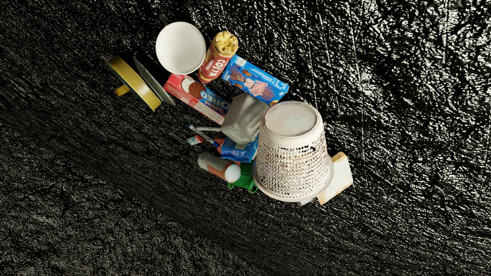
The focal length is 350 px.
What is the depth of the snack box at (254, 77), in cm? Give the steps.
Edges: (226, 65), (281, 97)
True size across the line of sight ≈ 15.9 cm
Apparent size = √((281 − 226)² + (97 − 65)²) = 64 px
Distance = focal length × true size ÷ apparent size = 350 × 15.9 ÷ 64 = 87.0 cm
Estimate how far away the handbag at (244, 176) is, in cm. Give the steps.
Edges: (252, 161), (252, 193)
True size across the line of sight ≈ 11.9 cm
Apparent size = 193 − 161 = 32 px
Distance = focal length × true size ÷ apparent size = 350 × 11.9 ÷ 32 = 130.2 cm
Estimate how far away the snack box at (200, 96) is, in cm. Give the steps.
Edges: (169, 78), (226, 114)
True size across the line of sight ≈ 19.8 cm
Apparent size = √((226 − 169)² + (114 − 78)²) = 67 px
Distance = focal length × true size ÷ apparent size = 350 × 19.8 ÷ 67 = 103.4 cm
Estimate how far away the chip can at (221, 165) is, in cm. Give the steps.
Edges: (198, 156), (240, 177)
True size across the line of sight ≈ 17.6 cm
Apparent size = √((240 − 198)² + (177 − 156)²) = 47 px
Distance = focal length × true size ÷ apparent size = 350 × 17.6 ÷ 47 = 131.1 cm
